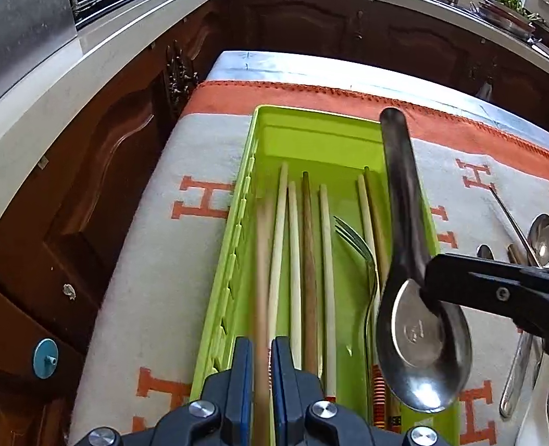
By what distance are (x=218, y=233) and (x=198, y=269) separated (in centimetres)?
3.1

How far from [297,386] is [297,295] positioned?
3.71 inches

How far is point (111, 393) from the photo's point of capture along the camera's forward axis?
140 mm

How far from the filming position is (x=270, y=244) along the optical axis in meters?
0.204

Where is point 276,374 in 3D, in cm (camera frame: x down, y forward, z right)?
(4.8, 9.3, 0.1)

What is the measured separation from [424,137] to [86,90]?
0.332m

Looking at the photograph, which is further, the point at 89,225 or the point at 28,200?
the point at 89,225

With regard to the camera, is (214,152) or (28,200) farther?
(214,152)

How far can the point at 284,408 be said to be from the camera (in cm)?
7.7

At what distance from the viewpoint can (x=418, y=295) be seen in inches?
4.73

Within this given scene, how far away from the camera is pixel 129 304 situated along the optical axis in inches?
6.91

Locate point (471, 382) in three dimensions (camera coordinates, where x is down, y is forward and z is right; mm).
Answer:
(95, 157, 128)

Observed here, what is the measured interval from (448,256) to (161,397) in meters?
0.154

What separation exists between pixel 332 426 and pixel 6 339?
0.227 metres

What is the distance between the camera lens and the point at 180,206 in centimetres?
22.7

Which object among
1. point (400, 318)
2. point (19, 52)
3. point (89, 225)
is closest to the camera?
point (400, 318)

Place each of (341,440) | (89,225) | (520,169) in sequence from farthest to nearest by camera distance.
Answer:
(520,169), (89,225), (341,440)

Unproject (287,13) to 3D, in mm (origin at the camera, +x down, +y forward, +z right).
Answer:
(-542, 698, 41)

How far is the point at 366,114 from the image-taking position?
33.2cm

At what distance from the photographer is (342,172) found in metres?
0.260

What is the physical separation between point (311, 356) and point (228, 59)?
16.29 inches

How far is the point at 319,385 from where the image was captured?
3.44 inches

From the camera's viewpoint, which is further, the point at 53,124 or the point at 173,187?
the point at 173,187
